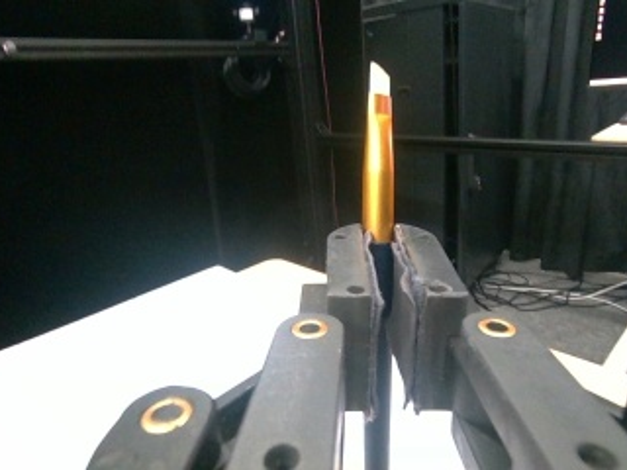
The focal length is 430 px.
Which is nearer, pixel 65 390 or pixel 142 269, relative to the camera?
pixel 65 390

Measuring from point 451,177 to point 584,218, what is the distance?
775mm

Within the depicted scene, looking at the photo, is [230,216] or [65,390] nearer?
[65,390]

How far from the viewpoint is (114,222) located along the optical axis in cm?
122.8

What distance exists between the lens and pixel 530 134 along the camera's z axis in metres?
1.840

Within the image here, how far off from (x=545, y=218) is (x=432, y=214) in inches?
29.57

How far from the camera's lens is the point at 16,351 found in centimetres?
45.7

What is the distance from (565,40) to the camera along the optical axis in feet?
5.401

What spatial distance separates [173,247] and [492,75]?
4.308 ft

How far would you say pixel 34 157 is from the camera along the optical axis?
3.481 feet

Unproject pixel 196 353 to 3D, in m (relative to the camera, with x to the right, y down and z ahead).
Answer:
(-0.114, 0.117, 0.428)

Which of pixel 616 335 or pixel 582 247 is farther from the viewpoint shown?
pixel 582 247

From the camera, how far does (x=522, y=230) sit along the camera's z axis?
198.7 centimetres

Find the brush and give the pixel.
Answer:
(379, 167)

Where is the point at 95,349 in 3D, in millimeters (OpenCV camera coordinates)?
(-223, 117, 450)

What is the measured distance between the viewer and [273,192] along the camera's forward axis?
5.259 ft

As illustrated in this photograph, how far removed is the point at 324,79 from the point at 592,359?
1.292m

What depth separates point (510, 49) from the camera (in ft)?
5.519
